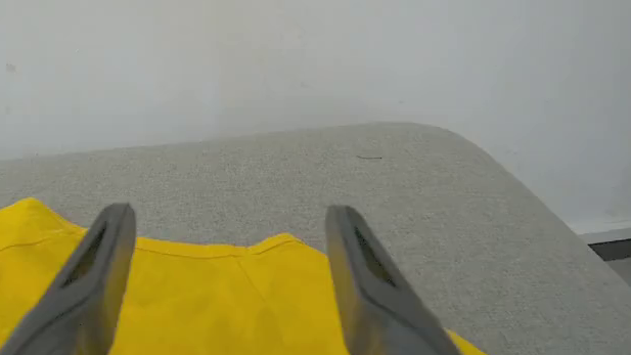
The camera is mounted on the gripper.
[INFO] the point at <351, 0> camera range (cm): 52.3
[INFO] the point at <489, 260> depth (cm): 32.9
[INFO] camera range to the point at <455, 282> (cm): 30.6
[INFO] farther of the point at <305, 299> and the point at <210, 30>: point at <210, 30>
